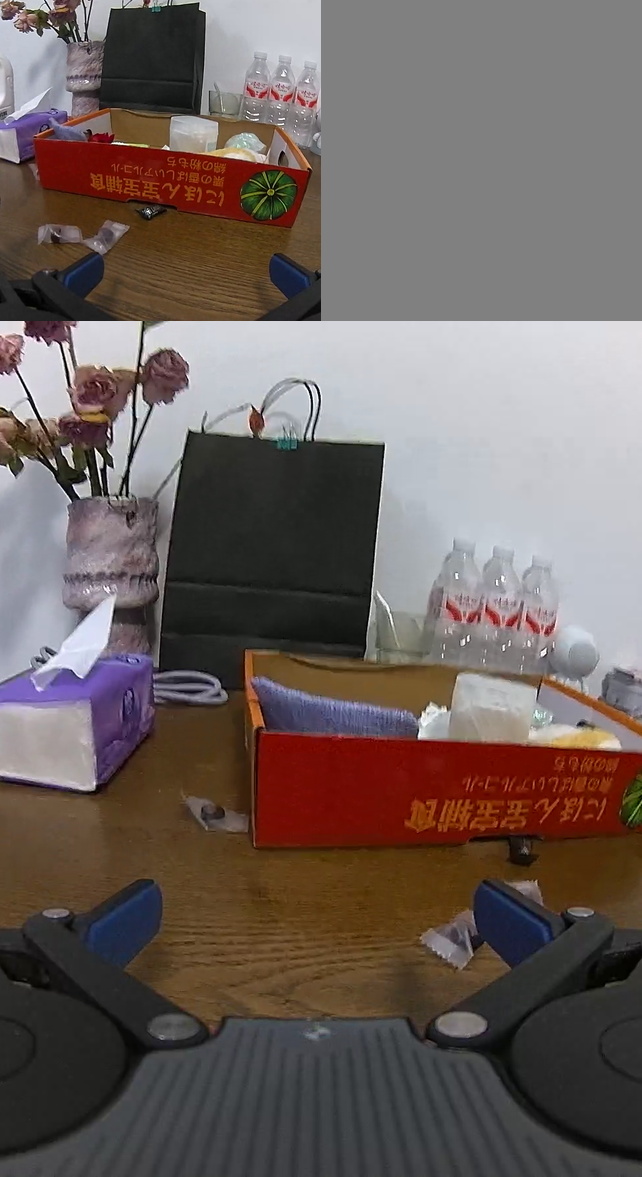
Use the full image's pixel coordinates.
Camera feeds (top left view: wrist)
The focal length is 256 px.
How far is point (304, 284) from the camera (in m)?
0.094
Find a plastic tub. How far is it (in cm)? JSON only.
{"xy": [194, 133], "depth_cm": 31.4}
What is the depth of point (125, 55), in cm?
55.8
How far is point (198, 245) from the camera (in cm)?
23.5
